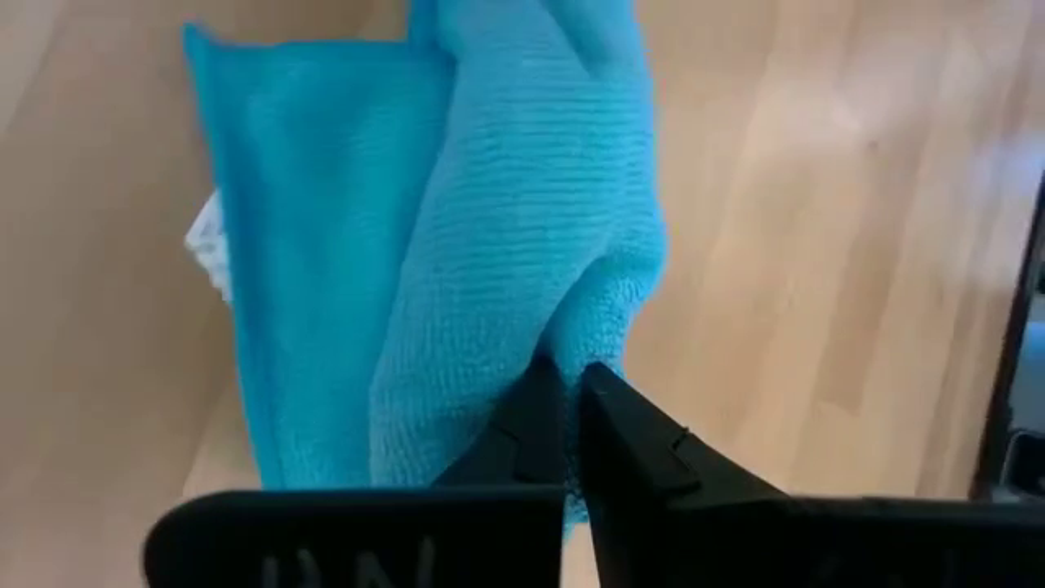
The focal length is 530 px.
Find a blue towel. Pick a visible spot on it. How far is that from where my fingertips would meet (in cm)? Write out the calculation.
Where the fingertips would meet: pixel (576, 392), depth ≈ 11.0 cm
Blue towel: pixel (389, 213), depth ≈ 12.6 cm
Ahead = object depth - fingertip depth = 12.6 - 11.0 = 1.6 cm
Right of the fingertips ≈ -4.3 cm
Down from the fingertips ≈ -4.0 cm
Distance = sqrt(ahead^2 + right^2 + down^2) = sqrt(1.6^2 + (-4.3)^2 + (-4.0)^2) = 6.1 cm
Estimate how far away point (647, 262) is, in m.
0.11
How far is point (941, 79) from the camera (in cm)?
29.8
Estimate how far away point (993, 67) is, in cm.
33.7
